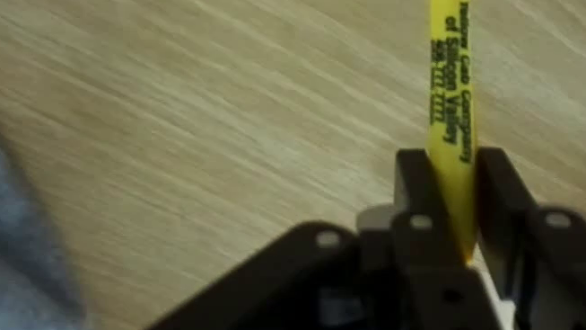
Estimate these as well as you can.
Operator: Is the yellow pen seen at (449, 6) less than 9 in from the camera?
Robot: yep
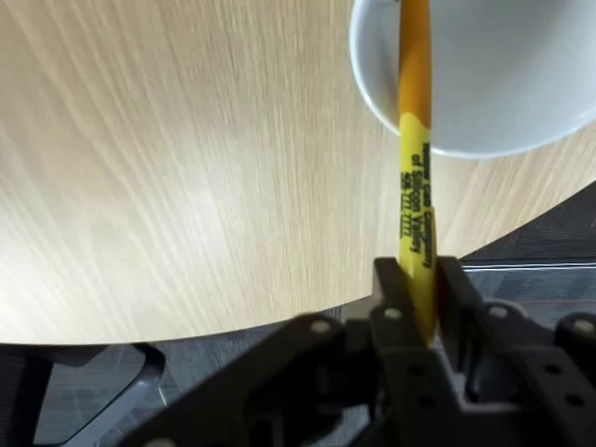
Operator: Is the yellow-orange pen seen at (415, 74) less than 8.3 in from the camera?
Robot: yep
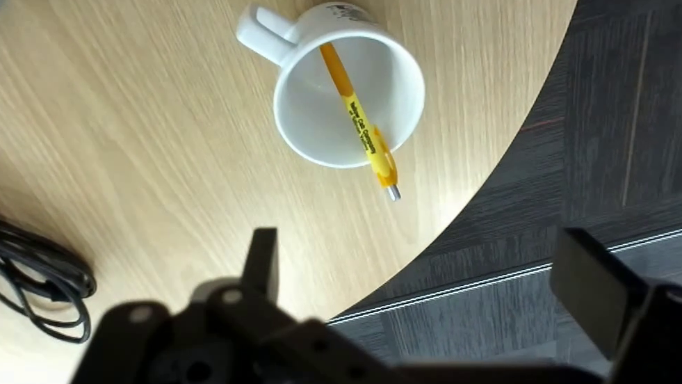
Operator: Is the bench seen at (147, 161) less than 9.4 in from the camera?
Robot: nope
